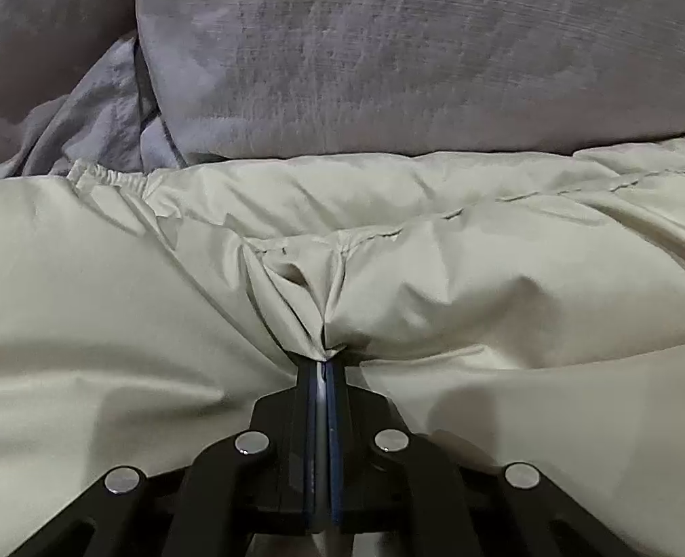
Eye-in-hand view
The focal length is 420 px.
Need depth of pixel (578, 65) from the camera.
0.136 metres
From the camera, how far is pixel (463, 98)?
0.160 metres
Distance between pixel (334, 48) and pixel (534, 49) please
0.081 metres
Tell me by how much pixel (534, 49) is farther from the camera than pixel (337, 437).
0.047 metres
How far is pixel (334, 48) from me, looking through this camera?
0.155 metres
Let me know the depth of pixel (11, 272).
0.113 metres
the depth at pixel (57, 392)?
0.102 metres
